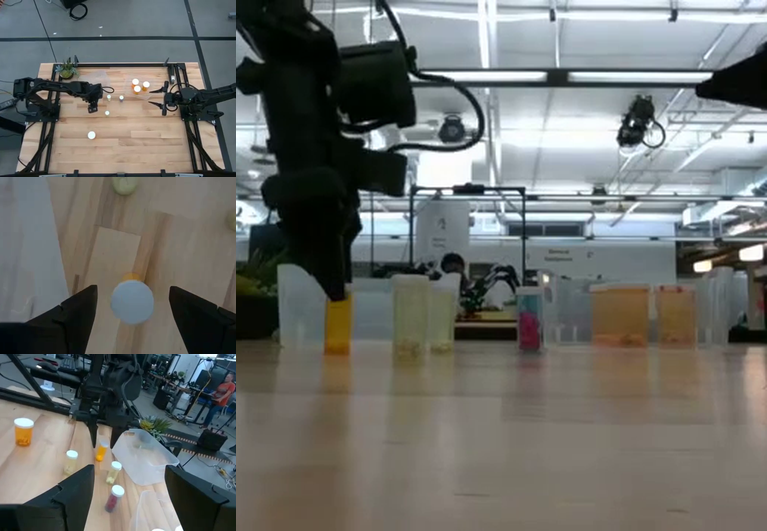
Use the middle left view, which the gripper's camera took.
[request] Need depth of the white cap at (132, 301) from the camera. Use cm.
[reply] 9.5cm from the camera.
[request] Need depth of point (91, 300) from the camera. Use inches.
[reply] Estimated at 3.5in.
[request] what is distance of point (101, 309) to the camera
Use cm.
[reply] It's 16.0cm away.
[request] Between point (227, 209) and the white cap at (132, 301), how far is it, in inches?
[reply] Looks like 5.1in.
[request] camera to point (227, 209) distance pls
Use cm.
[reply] Looks like 14.6cm.
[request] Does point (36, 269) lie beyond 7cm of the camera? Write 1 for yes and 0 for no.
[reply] 1
